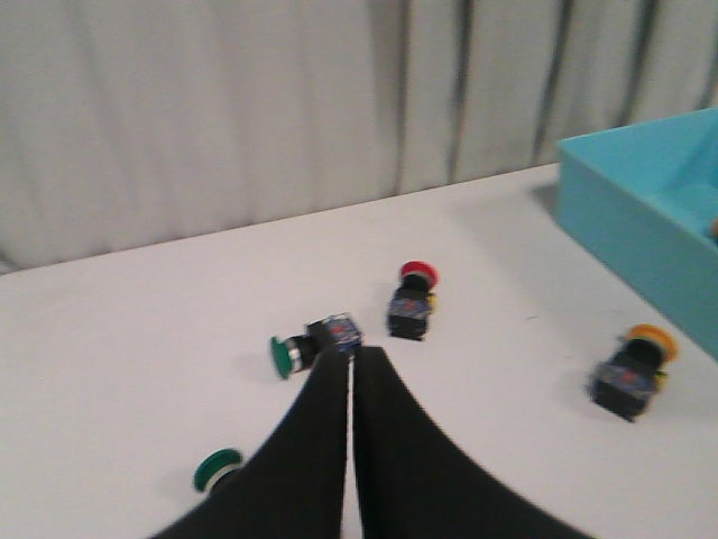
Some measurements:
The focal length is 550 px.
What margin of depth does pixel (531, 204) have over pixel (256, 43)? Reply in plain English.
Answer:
Estimated 13.4 cm.
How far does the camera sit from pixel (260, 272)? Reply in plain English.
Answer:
Approximately 59.4 cm.
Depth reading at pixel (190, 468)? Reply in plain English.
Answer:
Estimated at 41.2 cm.
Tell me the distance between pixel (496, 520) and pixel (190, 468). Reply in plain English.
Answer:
Close to 40.1 cm.
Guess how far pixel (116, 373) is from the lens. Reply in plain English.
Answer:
Somewhere near 49.1 cm.
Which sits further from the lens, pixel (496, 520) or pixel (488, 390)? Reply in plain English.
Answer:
The farther one is pixel (488, 390).
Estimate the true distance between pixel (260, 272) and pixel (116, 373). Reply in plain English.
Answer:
17.2 cm or so.
